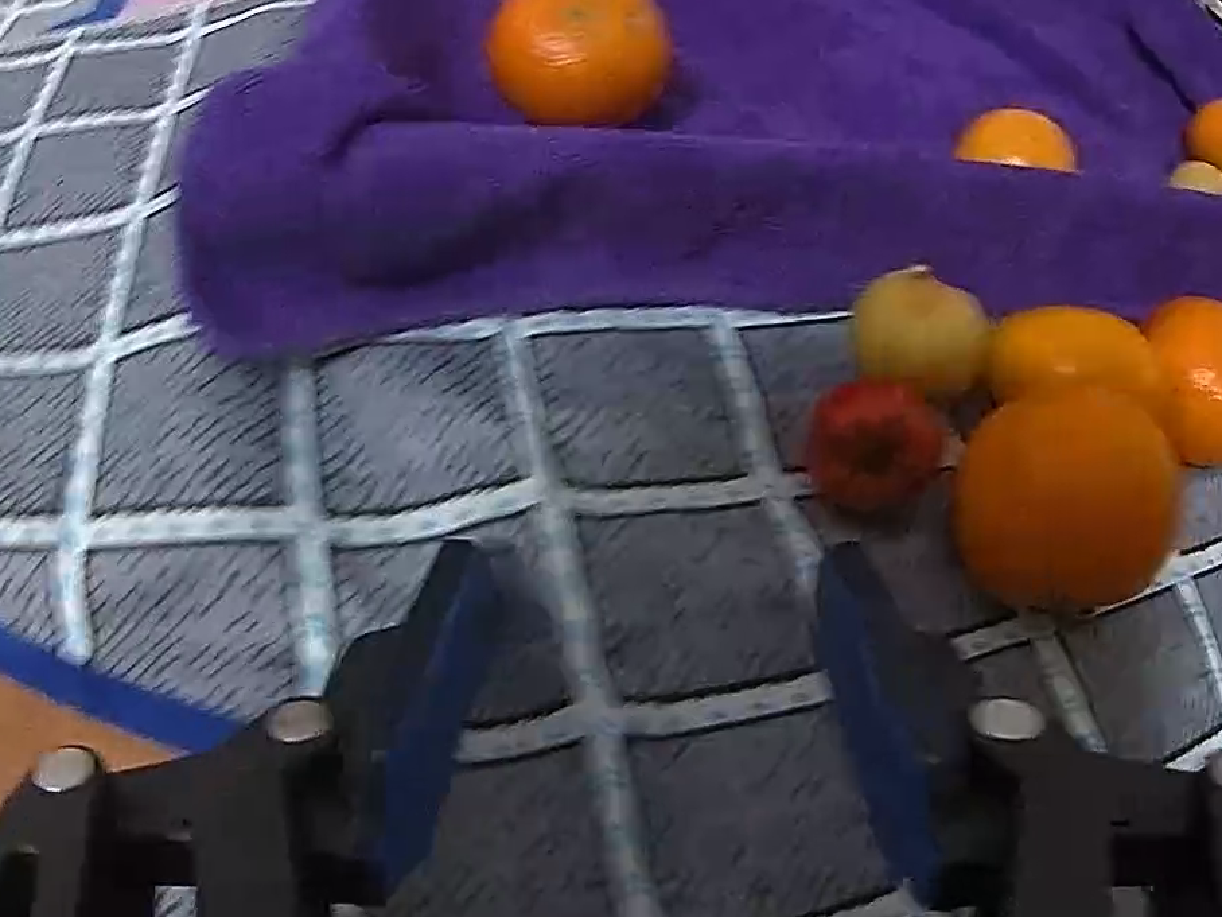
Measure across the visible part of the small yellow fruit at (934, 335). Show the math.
Actual size ≈ 2.7 cm
Endpoints: (852, 309), (987, 352)
Apparent size = √((987 - 852)² + (352 - 309)²) = 142 px
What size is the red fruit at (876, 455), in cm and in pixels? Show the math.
Actual size ≈ 2.3 cm
Endpoints: (876, 381), (876, 513)
Apparent size = 513 - 381 = 132 px
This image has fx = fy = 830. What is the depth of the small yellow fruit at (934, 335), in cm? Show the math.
Distance from the camera = focal length × actual size / apparent size = 830 × 2.7 / 142 = 15.8 cm
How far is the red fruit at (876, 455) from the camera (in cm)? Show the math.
Distance from the camera = focal length × actual size / apparent size = 830 × 2.3 / 132 = 14.5 cm
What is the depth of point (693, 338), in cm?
16.2
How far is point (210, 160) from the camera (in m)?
0.119
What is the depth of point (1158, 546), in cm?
12.1
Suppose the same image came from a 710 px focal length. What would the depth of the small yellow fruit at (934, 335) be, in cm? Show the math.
Distance from the camera = focal length × actual size / apparent size = 710 × 2.7 / 142 = 13.5 cm
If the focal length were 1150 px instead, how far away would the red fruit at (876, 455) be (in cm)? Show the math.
Distance from the camera = focal length × actual size / apparent size = 1150 × 2.3 / 132 = 20.0 cm
